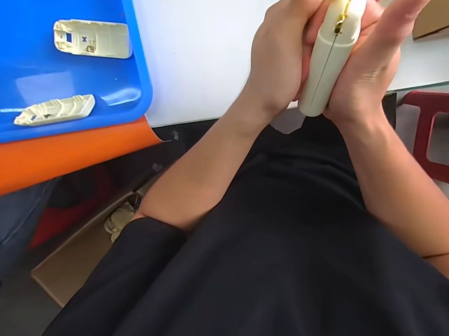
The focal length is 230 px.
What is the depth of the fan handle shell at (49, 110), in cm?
34.0
